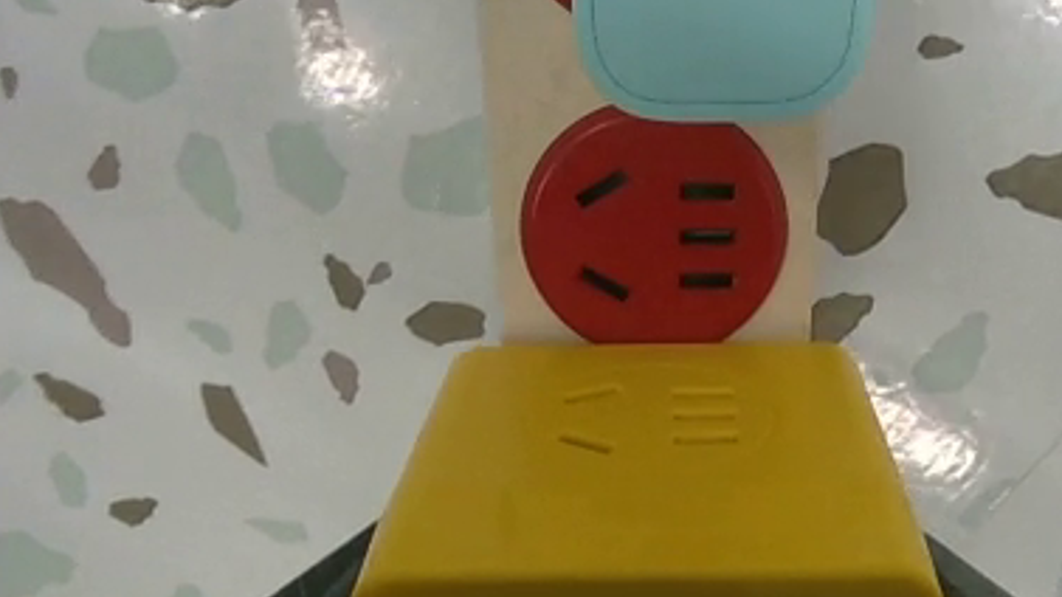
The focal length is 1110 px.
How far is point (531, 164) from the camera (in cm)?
15.1
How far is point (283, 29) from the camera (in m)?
0.176
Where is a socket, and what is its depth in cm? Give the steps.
Pixel: (654, 229)
Endpoints: (522, 225), (787, 225)
Apparent size = 787 - 522 = 265 px
True size ~ 3.6 cm
Depth = focal length * true size / apparent size = 1110 * 3.6 / 265 = 15.1 cm
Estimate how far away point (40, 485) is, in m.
0.216
